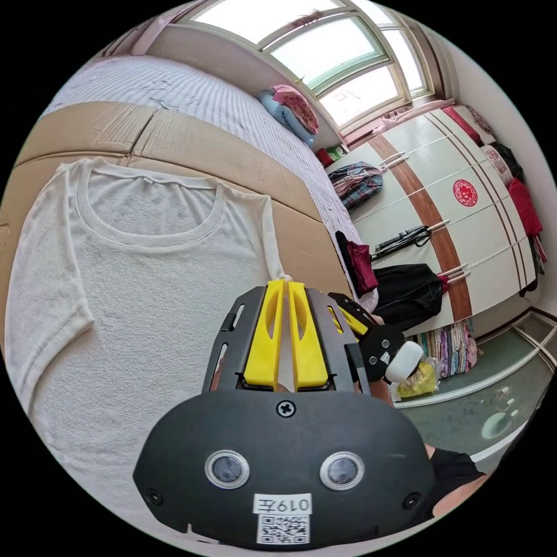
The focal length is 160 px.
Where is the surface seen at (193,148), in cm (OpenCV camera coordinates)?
(-22.7, -34.9, 30.4)

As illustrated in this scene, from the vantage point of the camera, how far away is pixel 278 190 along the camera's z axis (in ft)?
1.791

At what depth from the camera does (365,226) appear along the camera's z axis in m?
2.060

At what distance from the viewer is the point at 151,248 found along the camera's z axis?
185 mm

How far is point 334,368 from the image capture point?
64 mm

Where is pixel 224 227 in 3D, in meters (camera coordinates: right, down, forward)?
(-0.109, -0.106, 0.299)

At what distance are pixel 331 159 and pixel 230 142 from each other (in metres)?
2.596

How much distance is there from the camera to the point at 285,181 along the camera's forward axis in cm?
62.4

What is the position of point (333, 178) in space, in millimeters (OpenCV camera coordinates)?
(770, -1505, 2044)

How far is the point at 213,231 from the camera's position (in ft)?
0.906

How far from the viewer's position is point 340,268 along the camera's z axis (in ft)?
2.302

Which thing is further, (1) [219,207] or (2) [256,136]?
(2) [256,136]

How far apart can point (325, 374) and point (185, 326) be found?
0.645ft

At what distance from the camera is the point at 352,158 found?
2.056m

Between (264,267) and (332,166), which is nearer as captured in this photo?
(264,267)

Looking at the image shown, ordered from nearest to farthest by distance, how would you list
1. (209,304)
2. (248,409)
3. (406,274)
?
(248,409) → (209,304) → (406,274)

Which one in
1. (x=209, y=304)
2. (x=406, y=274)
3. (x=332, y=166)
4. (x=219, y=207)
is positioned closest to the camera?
(x=209, y=304)

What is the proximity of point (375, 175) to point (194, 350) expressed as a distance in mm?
2618

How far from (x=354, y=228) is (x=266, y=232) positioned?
4.351ft

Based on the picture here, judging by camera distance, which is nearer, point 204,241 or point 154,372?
point 154,372

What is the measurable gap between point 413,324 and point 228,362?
2.218 metres

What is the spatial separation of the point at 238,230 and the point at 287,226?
0.213 m

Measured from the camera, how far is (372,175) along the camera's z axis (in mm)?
1747
